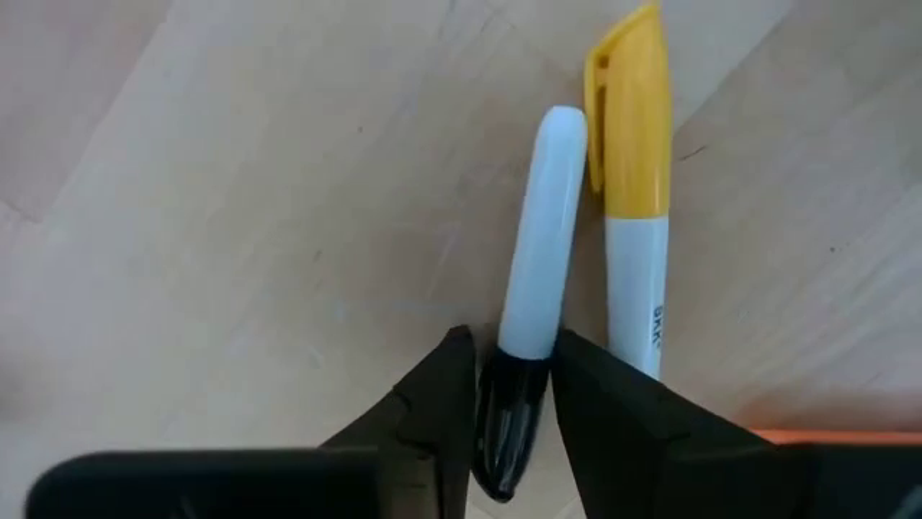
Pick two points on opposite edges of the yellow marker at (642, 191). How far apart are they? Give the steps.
Physical size ≈ 1.3 cm
Endpoints: (594, 191), (669, 191)
Size in pixels = 669 - 594 = 75 px
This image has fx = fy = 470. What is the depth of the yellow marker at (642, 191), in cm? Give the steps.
Depth = focal length · physical size / size in pixels = 470 · 1.3 / 75 = 8.1 cm
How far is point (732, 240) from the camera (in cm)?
9.6
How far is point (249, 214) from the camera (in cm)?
9.6
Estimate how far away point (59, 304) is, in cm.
10.2
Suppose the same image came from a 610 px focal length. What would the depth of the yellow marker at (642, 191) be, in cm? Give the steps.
Depth = focal length · physical size / size in pixels = 610 · 1.3 / 75 = 10.6 cm
